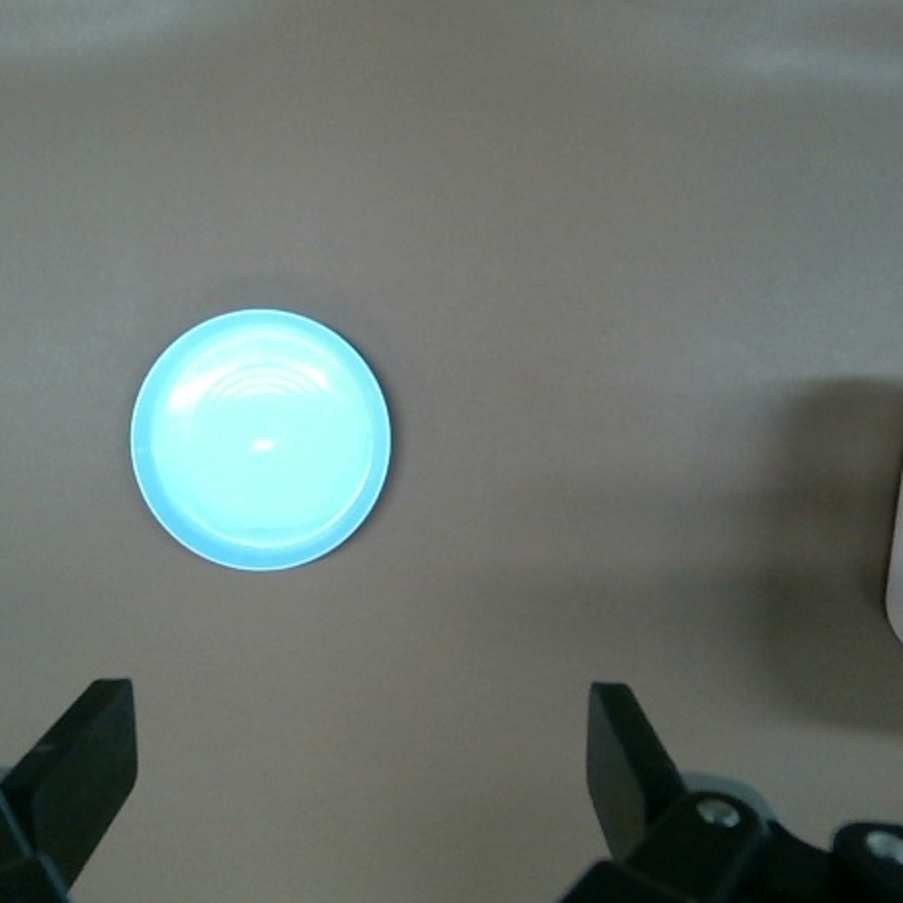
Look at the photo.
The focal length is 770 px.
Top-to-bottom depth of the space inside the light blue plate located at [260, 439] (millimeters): 12
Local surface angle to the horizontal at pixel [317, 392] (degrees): 3
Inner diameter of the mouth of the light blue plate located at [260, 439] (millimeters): 174
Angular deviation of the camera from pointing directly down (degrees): 3
